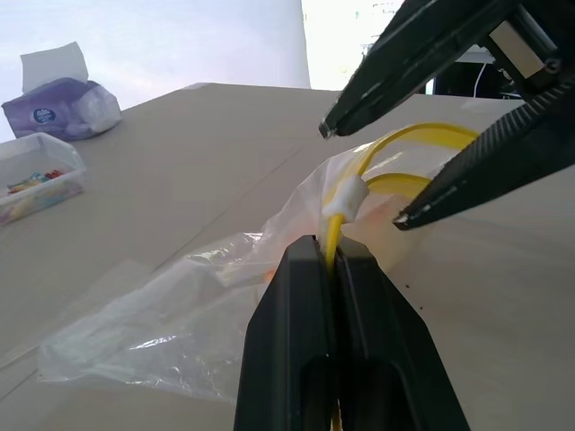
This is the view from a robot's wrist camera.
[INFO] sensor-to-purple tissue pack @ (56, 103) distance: 56.6 centimeters
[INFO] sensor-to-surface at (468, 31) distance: 8.7 centimeters
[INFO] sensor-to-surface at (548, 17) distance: 9.0 centimeters
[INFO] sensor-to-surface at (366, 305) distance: 6.5 centimeters
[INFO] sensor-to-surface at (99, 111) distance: 60.2 centimeters
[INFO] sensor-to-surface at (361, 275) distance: 7.1 centimeters
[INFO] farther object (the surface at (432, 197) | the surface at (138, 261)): the surface at (138, 261)
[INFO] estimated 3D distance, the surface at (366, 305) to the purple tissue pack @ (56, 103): 66.4 centimeters
